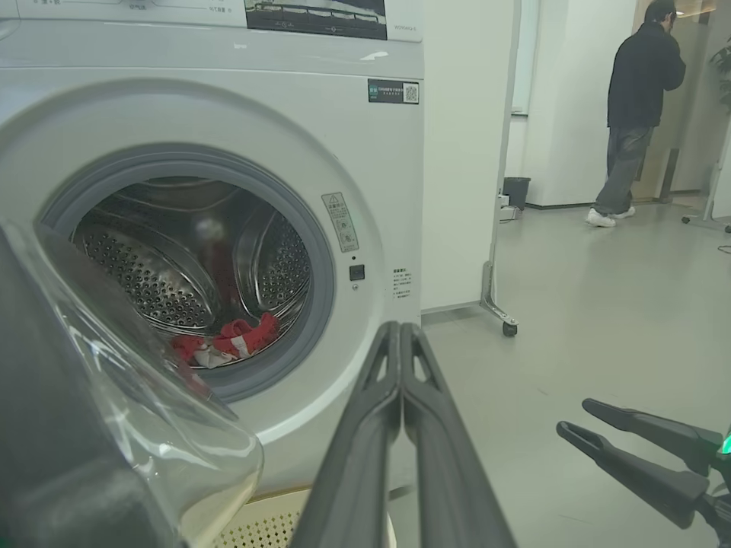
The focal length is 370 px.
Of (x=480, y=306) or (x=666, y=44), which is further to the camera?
(x=666, y=44)

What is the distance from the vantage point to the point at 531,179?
117.48 inches

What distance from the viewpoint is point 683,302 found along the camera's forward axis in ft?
4.644

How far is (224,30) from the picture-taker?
0.353 m

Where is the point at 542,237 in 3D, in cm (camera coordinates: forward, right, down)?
(237.6, 115.8, -23.1)

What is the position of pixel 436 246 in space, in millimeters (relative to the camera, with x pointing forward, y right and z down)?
(1199, 229, -83)

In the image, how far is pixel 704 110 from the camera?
7.809 feet

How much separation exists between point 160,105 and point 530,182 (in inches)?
122.52

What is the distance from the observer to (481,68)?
1018 millimetres

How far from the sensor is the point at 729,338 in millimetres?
1143

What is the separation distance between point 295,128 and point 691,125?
3342mm

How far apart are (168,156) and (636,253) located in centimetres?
238.8

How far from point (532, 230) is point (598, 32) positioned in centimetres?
143.1

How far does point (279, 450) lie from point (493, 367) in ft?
2.383

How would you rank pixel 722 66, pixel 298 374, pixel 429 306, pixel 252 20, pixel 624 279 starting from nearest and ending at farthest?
pixel 252 20, pixel 298 374, pixel 429 306, pixel 624 279, pixel 722 66

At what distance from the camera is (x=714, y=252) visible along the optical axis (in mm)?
1993

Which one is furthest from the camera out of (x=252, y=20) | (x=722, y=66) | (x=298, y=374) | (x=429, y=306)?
(x=722, y=66)

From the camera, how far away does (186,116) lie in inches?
14.87

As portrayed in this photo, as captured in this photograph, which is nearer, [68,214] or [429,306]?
[68,214]

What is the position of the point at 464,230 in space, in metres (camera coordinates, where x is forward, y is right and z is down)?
(1.206, 0.324, -0.140)

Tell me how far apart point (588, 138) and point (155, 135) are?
311.5 centimetres

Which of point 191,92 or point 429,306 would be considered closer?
point 191,92

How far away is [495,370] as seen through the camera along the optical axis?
105.2cm
